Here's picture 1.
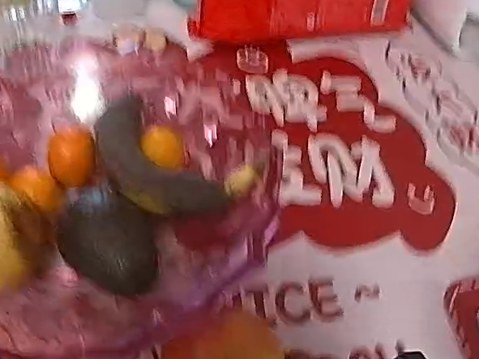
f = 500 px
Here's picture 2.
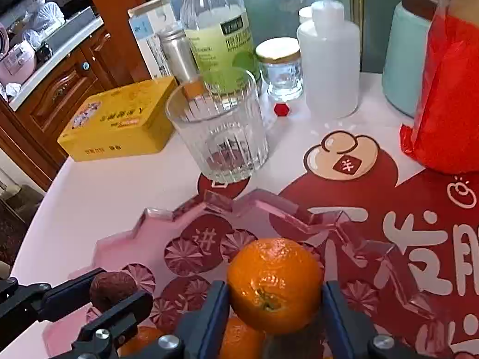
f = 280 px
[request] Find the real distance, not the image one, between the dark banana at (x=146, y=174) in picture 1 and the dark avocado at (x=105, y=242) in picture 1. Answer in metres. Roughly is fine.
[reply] 0.06 m
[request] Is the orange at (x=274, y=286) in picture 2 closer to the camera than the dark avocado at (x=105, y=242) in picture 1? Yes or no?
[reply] yes
